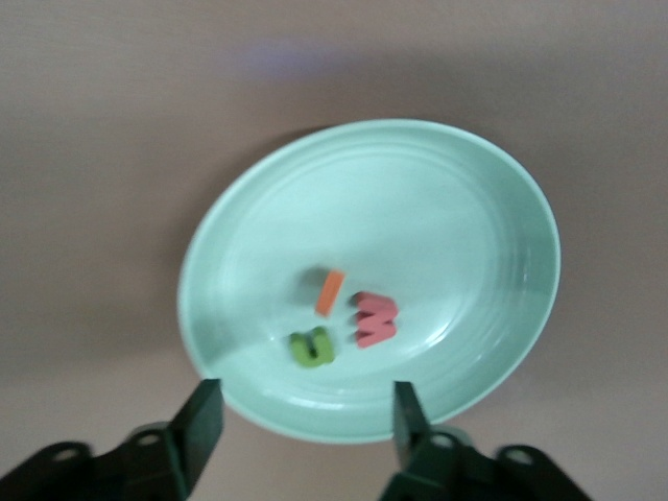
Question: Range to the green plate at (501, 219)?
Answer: 21.3 centimeters.

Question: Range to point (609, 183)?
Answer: 22.4 centimeters.

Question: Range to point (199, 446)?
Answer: 13.2 centimeters.

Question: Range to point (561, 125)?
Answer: 20.5 centimeters.

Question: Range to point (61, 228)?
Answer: 19.5 centimeters.

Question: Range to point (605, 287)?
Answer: 26.0 centimeters.

